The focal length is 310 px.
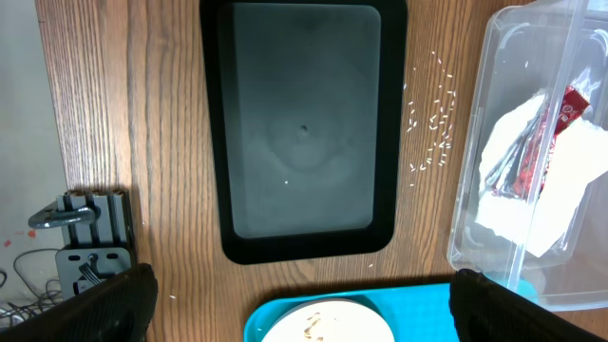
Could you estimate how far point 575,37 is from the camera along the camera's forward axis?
10.59 inches

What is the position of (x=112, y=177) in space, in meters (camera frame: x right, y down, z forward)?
(-0.200, 0.005, 0.317)

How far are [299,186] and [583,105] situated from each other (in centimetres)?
30.7

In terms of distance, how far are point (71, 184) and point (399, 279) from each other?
1.305ft

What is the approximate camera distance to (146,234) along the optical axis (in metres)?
0.338

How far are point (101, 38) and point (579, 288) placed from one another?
624mm

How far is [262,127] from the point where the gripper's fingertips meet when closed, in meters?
0.249

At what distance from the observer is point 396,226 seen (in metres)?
0.387

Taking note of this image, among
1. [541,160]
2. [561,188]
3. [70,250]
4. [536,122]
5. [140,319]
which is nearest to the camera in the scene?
[140,319]

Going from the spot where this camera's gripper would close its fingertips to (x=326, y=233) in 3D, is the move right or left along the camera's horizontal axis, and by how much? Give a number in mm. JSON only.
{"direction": "right", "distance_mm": 26}

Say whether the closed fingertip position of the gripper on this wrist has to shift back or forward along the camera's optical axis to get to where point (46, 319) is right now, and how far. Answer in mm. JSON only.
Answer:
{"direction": "back", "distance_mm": 35}

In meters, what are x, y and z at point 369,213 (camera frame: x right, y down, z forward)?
(0.077, 0.050, 0.374)

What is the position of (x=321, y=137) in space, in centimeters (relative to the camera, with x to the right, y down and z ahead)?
(1.8, -3.8, 34.0)

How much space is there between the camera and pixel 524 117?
0.338m

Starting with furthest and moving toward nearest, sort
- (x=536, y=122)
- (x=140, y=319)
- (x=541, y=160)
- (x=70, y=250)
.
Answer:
1. (x=536, y=122)
2. (x=70, y=250)
3. (x=541, y=160)
4. (x=140, y=319)

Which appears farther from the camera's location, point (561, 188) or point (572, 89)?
point (561, 188)

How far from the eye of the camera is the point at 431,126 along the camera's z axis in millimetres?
359

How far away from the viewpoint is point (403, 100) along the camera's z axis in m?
0.345

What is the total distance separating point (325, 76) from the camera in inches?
12.75

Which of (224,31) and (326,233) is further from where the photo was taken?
(326,233)

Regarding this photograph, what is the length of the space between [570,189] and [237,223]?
403mm

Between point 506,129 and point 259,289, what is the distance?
0.344 meters

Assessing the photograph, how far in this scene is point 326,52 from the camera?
31.8 centimetres

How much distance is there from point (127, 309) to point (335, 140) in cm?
28.5

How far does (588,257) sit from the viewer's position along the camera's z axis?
419 mm

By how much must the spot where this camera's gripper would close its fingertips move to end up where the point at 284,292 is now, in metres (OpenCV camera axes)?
(-0.025, 0.116, 0.289)
